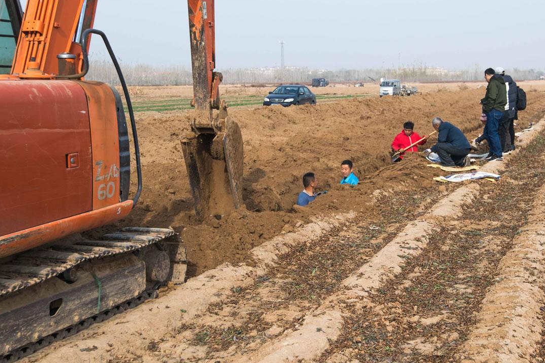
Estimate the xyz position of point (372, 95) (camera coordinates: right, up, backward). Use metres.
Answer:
(8.13, 6.95, -54.36)

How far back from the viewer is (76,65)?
5.88 m

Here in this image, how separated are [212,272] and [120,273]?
1.34 metres

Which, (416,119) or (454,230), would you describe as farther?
(416,119)

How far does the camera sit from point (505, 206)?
10832mm

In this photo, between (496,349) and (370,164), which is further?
(370,164)

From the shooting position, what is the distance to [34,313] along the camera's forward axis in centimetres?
506

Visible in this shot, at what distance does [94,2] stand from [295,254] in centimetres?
367

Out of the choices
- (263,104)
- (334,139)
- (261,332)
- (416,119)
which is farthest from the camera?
(263,104)

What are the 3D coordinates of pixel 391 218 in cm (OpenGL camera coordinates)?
(178, -56, -995)

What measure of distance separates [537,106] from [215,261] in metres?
36.2

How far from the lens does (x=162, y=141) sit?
1766 cm

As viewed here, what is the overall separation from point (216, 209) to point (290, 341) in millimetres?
3664

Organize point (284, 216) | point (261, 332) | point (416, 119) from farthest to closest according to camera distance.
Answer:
point (416, 119), point (284, 216), point (261, 332)

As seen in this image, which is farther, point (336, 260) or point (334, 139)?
point (334, 139)

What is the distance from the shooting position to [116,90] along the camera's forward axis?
605 cm

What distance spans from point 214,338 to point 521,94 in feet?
45.7

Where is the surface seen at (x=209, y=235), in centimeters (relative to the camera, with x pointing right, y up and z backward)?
(-74, -64, -795)

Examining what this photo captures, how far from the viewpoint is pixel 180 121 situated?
20252 millimetres

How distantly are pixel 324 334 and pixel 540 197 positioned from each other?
6970 millimetres

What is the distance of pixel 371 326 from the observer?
19.0ft

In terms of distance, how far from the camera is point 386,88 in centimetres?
4899

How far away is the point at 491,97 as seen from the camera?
1461 centimetres
